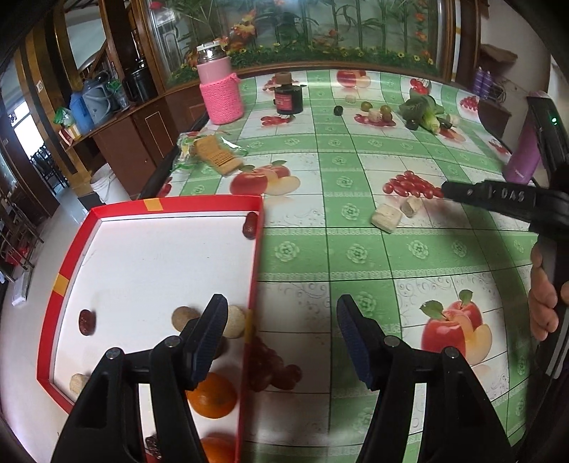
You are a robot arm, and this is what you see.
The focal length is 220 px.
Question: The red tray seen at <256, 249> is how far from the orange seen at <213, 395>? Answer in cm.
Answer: Approximately 11.6 cm.

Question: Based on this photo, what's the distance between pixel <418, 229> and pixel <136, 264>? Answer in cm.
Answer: The distance is about 30.7 cm.

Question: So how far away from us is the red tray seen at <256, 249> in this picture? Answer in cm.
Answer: Roughly 17.9 cm from the viewpoint.

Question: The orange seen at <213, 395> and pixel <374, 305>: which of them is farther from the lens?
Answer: Pixel <374, 305> is farther.

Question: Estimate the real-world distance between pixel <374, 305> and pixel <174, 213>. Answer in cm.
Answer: About 22.9 cm.

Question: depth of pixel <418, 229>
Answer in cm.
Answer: Pixel <418, 229> sits about 20.2 cm away.

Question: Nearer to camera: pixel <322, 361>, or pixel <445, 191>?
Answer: Pixel <322, 361> sits closer.

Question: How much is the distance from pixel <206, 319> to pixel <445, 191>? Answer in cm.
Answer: Approximately 23.3 cm.

